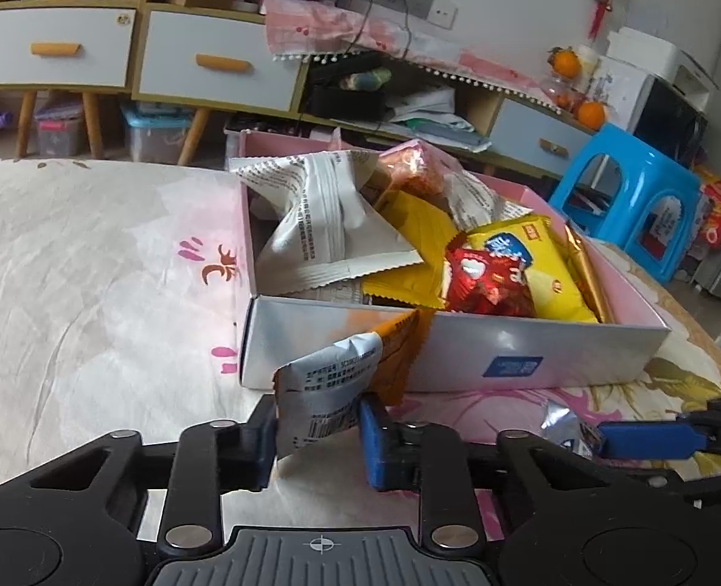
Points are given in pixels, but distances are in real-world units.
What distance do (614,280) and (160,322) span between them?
286 millimetres

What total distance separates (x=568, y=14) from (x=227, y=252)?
1588 millimetres

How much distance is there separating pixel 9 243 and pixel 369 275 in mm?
199

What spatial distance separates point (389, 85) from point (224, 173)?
891 mm

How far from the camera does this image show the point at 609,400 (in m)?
0.242

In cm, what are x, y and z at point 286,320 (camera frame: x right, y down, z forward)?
(-2.6, 1.0, 15.6)

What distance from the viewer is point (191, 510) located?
6.5cm

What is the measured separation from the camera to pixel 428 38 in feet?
3.402

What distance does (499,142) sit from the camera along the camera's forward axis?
1196 mm

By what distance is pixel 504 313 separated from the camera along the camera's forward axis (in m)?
0.188

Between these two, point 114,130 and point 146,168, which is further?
point 114,130

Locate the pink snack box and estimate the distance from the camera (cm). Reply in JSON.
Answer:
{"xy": [446, 354], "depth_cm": 18.6}

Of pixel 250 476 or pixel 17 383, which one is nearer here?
pixel 250 476

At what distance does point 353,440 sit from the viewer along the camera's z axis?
0.565 feet

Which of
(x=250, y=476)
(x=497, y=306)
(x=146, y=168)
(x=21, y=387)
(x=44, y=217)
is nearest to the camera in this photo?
(x=250, y=476)

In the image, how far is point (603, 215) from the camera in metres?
1.395

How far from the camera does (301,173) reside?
19.6cm

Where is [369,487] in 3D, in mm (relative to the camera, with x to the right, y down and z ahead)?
(4, 71, 157)
